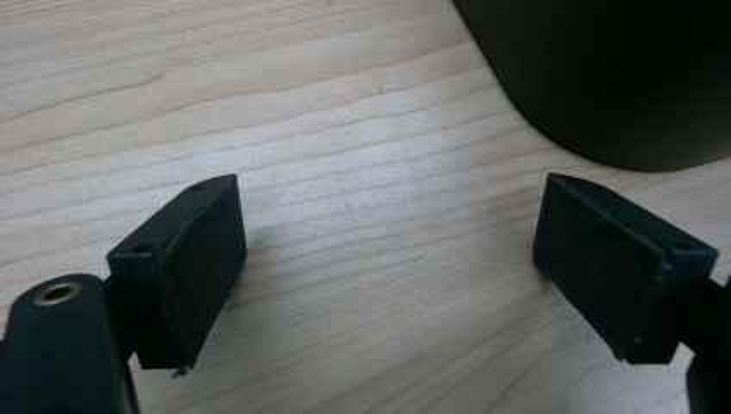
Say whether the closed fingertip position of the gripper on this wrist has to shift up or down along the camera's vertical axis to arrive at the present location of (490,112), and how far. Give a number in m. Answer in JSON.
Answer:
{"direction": "up", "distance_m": 0.026}

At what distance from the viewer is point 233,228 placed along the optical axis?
0.274 feet

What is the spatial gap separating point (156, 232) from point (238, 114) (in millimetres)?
65

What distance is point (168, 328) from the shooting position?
0.061 meters

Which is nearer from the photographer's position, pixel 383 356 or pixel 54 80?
pixel 383 356

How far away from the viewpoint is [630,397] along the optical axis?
0.287 ft

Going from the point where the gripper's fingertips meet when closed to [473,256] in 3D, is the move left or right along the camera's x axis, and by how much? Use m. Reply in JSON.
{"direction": "right", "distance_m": 0.024}

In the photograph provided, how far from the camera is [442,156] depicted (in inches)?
4.47

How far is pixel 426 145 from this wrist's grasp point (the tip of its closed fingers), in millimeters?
21

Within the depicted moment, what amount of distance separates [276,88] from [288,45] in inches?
0.77

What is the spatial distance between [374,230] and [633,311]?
0.060m

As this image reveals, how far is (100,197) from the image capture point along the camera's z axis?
106 mm

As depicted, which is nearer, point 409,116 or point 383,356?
point 383,356

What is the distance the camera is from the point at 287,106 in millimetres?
121

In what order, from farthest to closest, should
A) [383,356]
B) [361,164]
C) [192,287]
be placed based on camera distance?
[361,164] → [383,356] → [192,287]

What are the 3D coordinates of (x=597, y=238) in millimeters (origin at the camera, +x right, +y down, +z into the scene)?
(44, 6, 71)

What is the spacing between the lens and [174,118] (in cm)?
11.8

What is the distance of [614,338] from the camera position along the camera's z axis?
6.8cm

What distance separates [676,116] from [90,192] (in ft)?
0.510

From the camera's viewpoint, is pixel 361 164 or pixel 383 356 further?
pixel 361 164

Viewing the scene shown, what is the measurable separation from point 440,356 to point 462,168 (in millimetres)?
53

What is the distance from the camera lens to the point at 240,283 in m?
0.097

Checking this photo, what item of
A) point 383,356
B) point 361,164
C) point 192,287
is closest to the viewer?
point 192,287

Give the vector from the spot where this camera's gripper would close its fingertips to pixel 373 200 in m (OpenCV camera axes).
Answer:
(-0.003, 0.003, -0.001)

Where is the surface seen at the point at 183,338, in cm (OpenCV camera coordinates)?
(-3.1, 2.3, 6.4)

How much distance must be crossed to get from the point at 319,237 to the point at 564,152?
79 mm

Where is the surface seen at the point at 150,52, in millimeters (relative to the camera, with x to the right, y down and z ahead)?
(-75, -54, 129)
